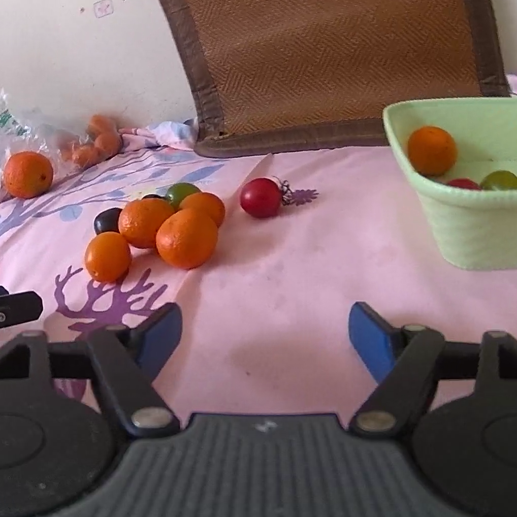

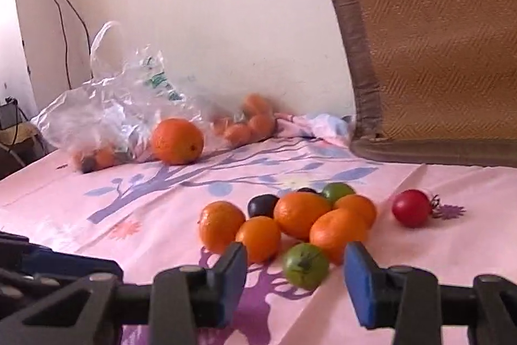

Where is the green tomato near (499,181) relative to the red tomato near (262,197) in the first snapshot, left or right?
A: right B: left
A
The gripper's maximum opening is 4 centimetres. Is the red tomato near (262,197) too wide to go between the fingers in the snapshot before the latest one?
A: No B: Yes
A
